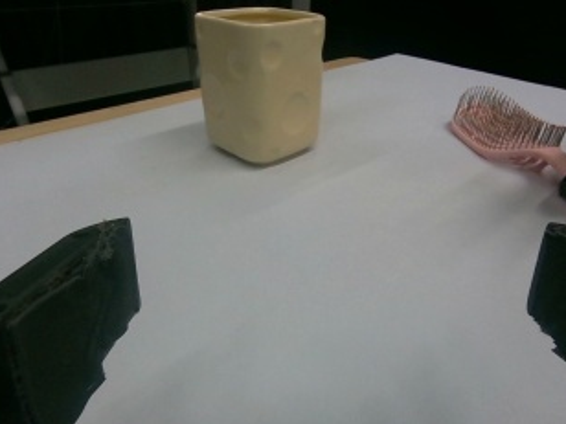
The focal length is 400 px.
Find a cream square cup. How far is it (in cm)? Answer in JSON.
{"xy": [260, 43], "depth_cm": 27.5}
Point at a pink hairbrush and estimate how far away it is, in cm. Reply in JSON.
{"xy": [502, 133], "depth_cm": 37.0}
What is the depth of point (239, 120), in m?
0.315
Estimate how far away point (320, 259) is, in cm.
23.9
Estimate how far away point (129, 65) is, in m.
1.661
